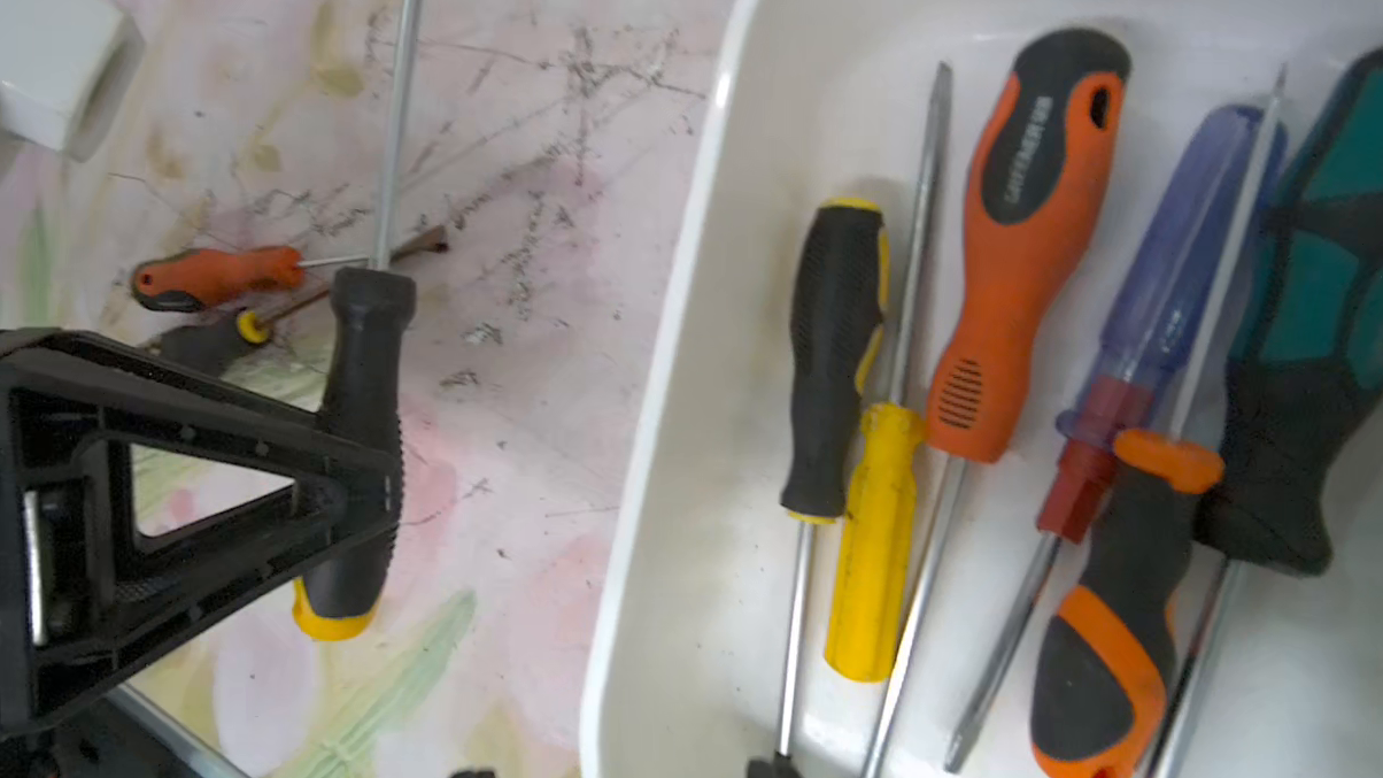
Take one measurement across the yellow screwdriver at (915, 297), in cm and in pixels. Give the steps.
Actual size ≈ 16.2 cm
Edges: (855, 681), (951, 70)
Size in the image = sqrt((951 - 855)^2 + (681 - 70)^2) = 618 px
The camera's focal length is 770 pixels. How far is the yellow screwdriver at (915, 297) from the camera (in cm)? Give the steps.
Depth = focal length * actual size / size in the image = 770 * 16.2 / 618 = 20.2 cm
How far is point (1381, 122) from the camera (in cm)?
16.1
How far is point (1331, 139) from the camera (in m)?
0.166
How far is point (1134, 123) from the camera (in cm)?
20.4
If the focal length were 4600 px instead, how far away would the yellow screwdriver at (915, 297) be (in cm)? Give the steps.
Depth = focal length * actual size / size in the image = 4600 * 16.2 / 618 = 120.6 cm
